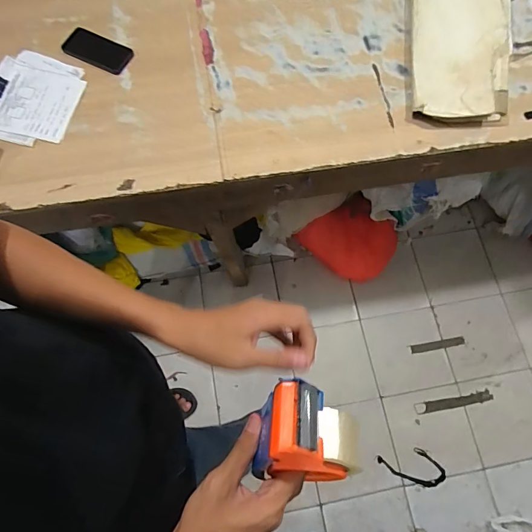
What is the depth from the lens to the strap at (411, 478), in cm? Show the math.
Opposite edges: (378, 455), (444, 481)
Actual span parallel to the image plane ~ 26.1 cm
Span in pixels = sqrt((444 - 378)**2 + (481 - 455)**2) = 71 px
Focal length ~ 400 px
Depth = focal length * actual span / span in pixels = 400 * 26.1 / 71 = 147.0 cm
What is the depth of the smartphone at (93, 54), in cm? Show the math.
Opposite edges: (66, 38), (127, 64)
Actual span parallel to the image plane ~ 15.8 cm
Span in pixels = sqrt((127 - 66)**2 + (64 - 38)**2) = 66 px
Depth = focal length * actual span / span in pixels = 400 * 15.8 / 66 = 95.8 cm
